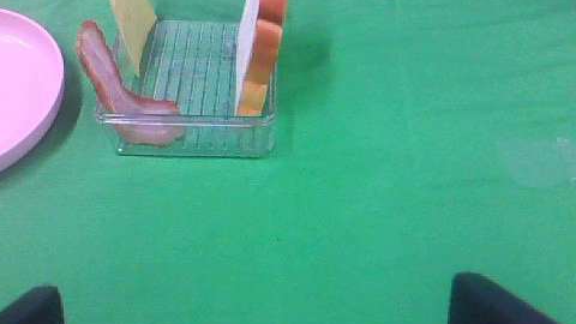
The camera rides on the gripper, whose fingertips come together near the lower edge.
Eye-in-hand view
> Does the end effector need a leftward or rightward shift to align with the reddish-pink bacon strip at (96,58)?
left
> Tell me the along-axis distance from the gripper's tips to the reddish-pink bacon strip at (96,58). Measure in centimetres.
33.5
